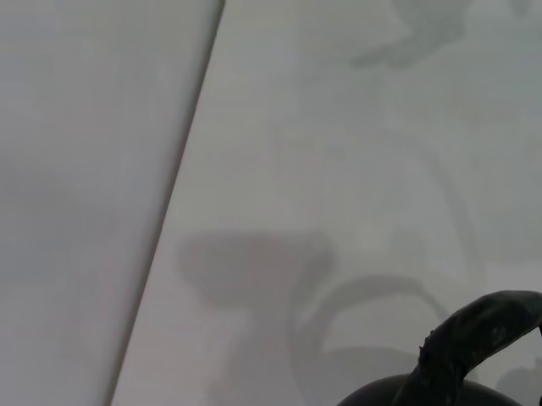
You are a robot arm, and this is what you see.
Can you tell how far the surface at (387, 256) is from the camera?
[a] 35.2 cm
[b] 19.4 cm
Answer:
a
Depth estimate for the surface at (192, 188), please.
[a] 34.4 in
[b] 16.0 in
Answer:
b
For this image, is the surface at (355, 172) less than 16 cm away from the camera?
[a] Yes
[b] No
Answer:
b
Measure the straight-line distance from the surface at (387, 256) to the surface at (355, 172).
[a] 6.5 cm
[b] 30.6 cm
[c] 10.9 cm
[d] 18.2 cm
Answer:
a
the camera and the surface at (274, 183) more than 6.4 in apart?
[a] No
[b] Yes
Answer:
b
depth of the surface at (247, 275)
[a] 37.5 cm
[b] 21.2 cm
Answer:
a
